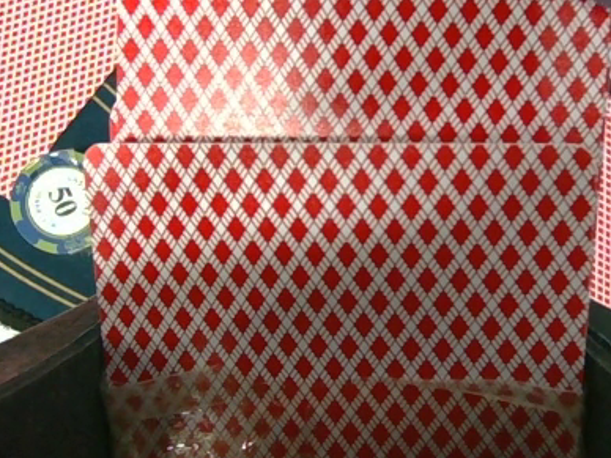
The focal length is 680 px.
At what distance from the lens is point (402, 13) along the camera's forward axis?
8.4cm

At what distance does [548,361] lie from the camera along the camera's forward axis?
8.6cm

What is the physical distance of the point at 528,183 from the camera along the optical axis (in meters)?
0.082

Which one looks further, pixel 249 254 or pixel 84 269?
pixel 84 269

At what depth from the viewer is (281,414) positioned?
0.091 metres

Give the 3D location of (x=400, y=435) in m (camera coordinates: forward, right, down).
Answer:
(0.090, 0.013, 0.027)

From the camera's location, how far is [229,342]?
9.0 cm

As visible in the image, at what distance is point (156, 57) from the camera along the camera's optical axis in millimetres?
87

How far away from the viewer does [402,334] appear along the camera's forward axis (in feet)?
0.286

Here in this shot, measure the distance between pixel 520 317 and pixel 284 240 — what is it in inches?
1.23

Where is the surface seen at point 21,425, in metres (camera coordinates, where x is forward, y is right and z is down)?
(0.074, -0.030, 0.020)

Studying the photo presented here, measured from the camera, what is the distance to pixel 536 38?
3.30 inches

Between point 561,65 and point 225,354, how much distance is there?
0.186 ft

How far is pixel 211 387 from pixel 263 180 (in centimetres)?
2.8

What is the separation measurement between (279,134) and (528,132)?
31 mm

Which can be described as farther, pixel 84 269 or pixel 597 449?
pixel 84 269

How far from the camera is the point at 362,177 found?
3.29 inches

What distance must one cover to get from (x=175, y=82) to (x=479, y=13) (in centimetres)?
4.0

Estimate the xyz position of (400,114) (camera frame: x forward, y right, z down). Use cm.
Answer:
(8.4, 1.2, -1.4)

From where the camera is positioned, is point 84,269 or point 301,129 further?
point 84,269
